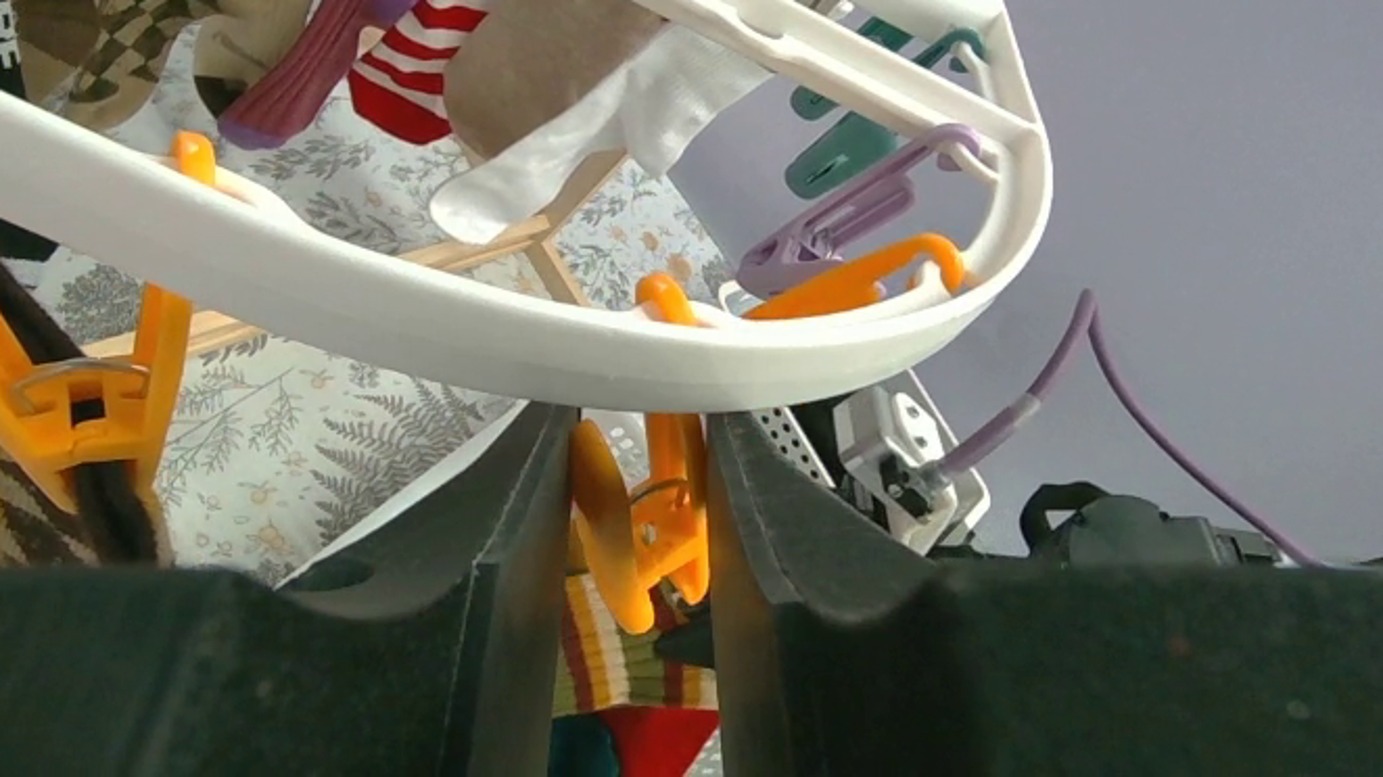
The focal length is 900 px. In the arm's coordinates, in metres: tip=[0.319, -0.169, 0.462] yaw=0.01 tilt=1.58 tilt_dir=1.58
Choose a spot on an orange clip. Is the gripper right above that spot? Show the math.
Orange clip: at (642, 516)
Spot straight below the gripper: (640, 398)
Offset right in the image ≈ 0.000 m
Offset up in the image ≈ -0.023 m
Image right, in the arm's axes = (cos(yaw), sin(yaw)) = (cos(0.01), sin(0.01)) = (1.000, 0.010)
Image up, in the arm's axes = (-sin(yaw), cos(yaw)) = (-0.010, 1.000)
Move = offset right × image right + offset up × image up = 0.000 × (1.000, 0.010) + (-0.023) × (-0.010, 1.000) = (0.000, -0.023) m
Target = tip + move = (0.319, -0.169) + (0.000, -0.023) = (0.319, -0.192) m
Length of the move = √(0.000² + (-0.023)²) = 0.023 m
Lined up (within 0.02 m)? 0.023 ≥ 0.02, so no
